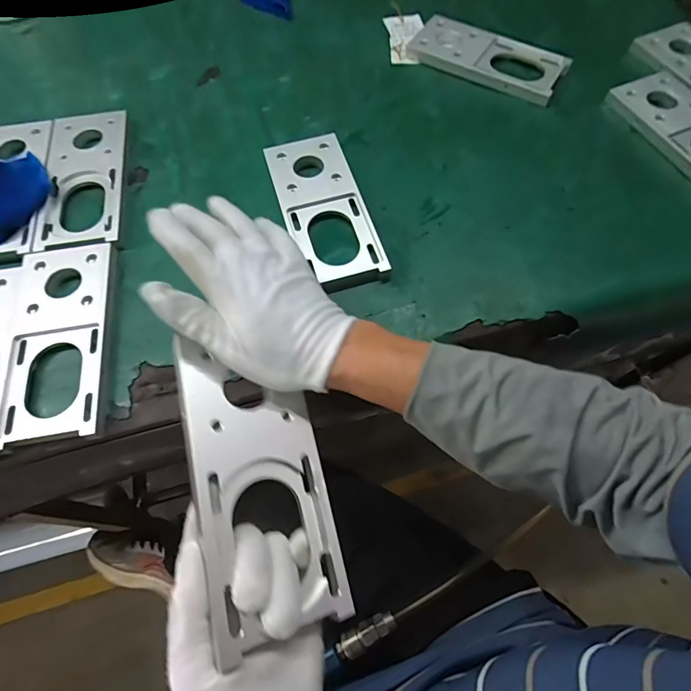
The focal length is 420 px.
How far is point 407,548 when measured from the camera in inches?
19.34

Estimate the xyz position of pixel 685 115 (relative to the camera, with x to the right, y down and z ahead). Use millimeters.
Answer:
(382, -258, 474)

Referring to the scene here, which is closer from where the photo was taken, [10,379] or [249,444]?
[249,444]

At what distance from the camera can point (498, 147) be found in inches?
19.09

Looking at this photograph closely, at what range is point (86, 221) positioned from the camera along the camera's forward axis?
0.443 meters

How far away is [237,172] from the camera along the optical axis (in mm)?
473

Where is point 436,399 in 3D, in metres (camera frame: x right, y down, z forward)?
(0.061, 0.036, 0.285)

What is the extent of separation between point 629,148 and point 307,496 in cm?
53.0

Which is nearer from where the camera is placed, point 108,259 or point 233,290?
point 233,290

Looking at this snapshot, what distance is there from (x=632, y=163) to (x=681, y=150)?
0.146 ft

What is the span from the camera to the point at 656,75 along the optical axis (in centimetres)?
49.9

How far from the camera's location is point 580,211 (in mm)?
441

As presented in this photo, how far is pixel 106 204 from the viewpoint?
1.480 ft

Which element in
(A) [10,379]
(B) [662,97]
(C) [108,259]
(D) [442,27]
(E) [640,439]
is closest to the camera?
(E) [640,439]

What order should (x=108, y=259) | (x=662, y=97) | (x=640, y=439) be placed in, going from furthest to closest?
(x=662, y=97), (x=108, y=259), (x=640, y=439)

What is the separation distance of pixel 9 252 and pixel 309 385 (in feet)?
1.165

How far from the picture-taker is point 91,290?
40.2cm

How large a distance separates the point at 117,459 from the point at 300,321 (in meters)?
0.333

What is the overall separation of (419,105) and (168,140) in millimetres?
301

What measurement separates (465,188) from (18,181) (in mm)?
472

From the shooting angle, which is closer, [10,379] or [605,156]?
[10,379]

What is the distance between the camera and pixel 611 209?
1.426 ft

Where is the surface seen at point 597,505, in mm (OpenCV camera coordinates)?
(165, 105, 277)
